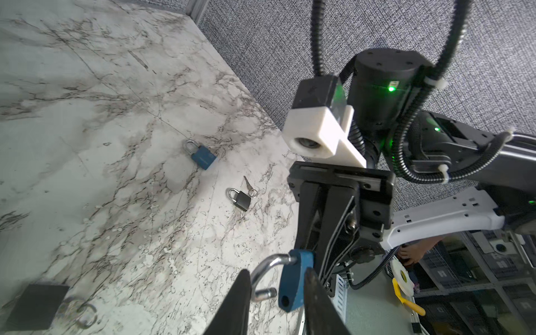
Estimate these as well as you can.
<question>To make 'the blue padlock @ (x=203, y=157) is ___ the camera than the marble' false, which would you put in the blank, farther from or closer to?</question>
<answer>closer to</answer>
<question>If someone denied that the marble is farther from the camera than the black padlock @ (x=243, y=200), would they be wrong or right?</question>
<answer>right</answer>
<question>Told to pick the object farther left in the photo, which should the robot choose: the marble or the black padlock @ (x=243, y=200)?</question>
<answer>the marble</answer>
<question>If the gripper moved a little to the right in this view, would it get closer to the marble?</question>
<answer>no</answer>
